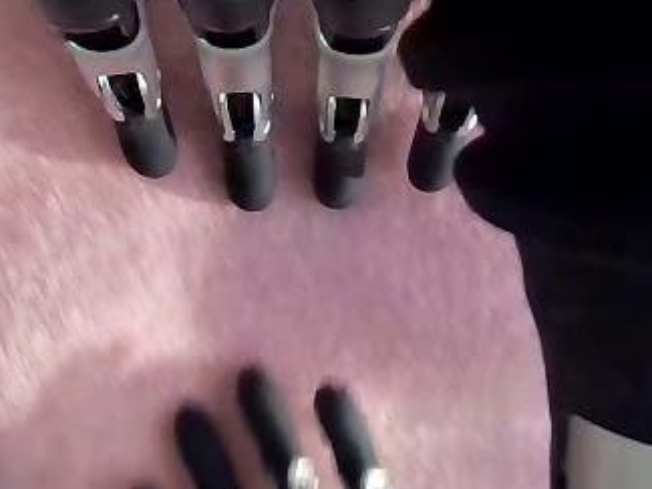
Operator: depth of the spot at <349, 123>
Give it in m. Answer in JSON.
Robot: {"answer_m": 0.15}
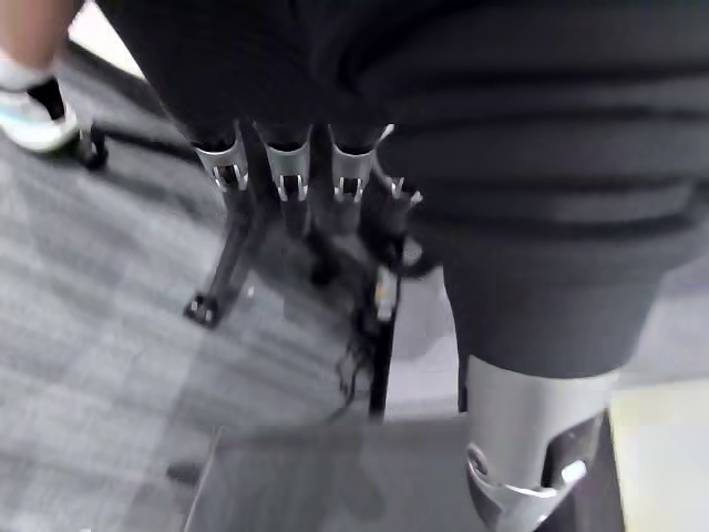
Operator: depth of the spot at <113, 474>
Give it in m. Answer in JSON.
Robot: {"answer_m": 0.53}
